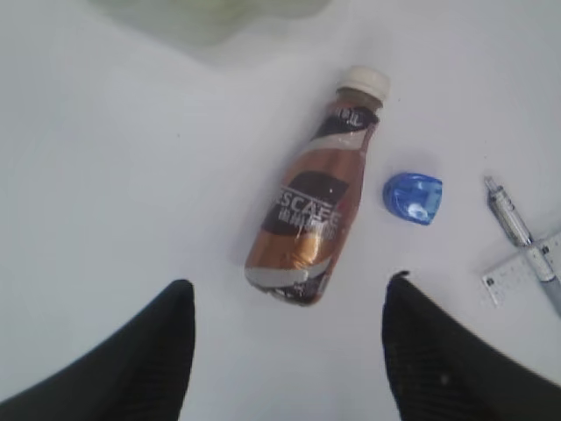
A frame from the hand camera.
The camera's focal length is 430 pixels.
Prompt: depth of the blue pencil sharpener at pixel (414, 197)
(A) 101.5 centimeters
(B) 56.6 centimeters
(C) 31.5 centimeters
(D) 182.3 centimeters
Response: C

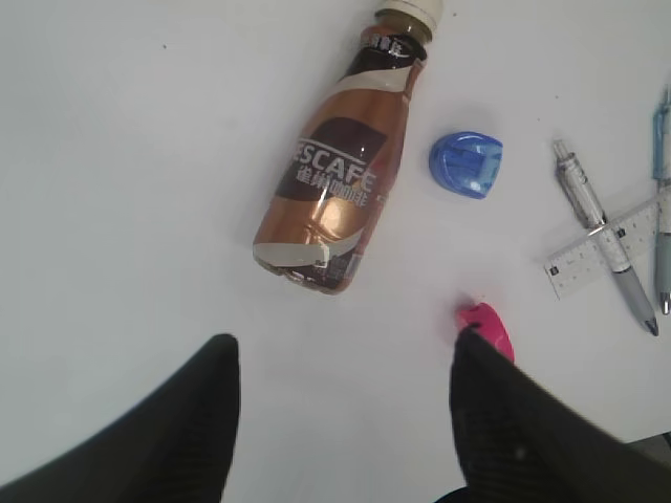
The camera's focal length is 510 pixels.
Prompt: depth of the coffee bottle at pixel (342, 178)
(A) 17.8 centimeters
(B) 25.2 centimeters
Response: B

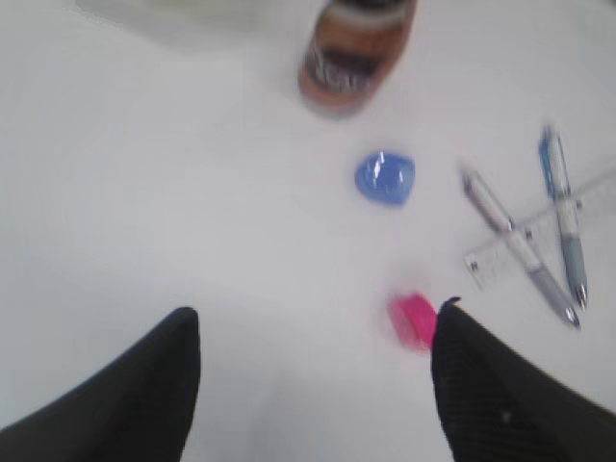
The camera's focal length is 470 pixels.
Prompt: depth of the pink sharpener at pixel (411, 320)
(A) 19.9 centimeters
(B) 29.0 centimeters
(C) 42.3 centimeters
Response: B

